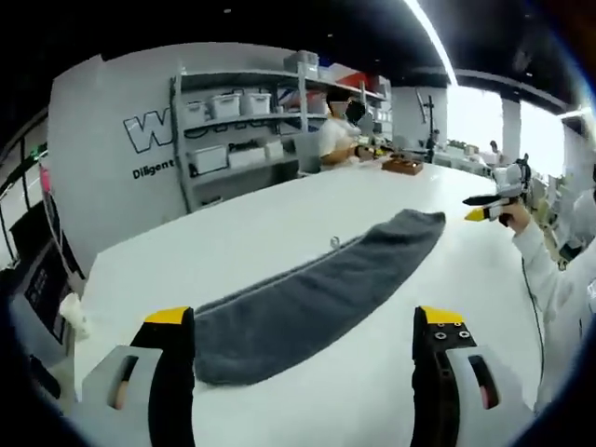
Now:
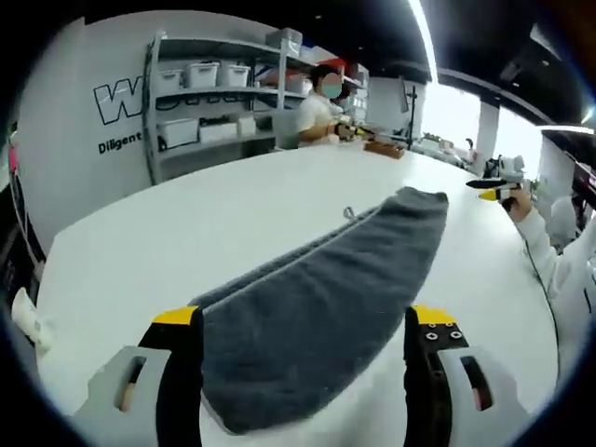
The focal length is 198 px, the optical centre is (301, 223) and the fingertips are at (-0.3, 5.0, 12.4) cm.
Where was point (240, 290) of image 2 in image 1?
[232, 301]
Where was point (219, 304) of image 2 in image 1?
[213, 311]
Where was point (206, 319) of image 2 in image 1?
[199, 321]
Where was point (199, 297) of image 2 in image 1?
[204, 305]
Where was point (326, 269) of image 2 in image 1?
[297, 290]
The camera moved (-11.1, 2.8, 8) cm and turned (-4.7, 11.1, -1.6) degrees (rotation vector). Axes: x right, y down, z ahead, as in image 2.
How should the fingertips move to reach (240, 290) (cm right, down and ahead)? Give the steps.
Match in image 1: (232, 301)
Lens distortion: too large to triangulate
Estimated depth: about 21.8 cm
Right of the camera: about -7.2 cm
Down from the camera: about 7.9 cm
From the fingertips = (right, down, depth) - fingertips = (-7.2, 7.9, 21.8) - (-0.3, 5.0, 12.4) = (-6.9, 2.9, 9.4) cm
Between the fingers? no
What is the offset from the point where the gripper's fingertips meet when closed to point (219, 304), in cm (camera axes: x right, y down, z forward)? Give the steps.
Match in image 1: (213, 311)
Lens distortion: too large to triangulate
Estimated depth: about 19.5 cm
Right of the camera: about -9.2 cm
Down from the camera: about 9.1 cm
From the fingertips = (right, down, depth) - fingertips = (-9.2, 9.1, 19.5) - (-0.3, 5.0, 12.4) = (-8.9, 4.1, 7.1) cm
Between the fingers? no
